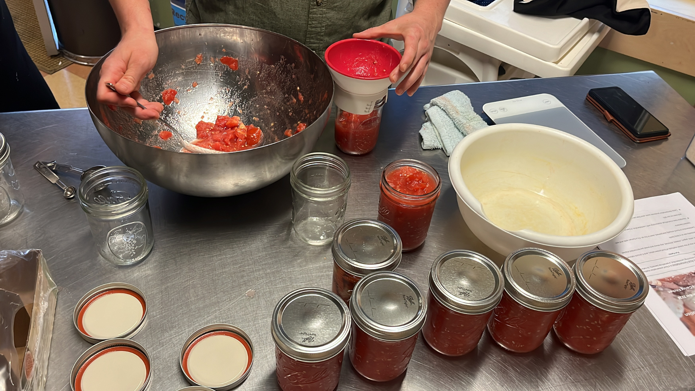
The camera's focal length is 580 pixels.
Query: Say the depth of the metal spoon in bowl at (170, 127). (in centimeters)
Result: ~76.0 centimeters
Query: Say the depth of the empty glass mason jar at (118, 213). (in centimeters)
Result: ~59.8 centimeters
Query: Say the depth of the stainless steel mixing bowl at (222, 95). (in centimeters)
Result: ~82.1 centimeters
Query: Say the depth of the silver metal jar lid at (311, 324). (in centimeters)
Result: ~51.1 centimeters
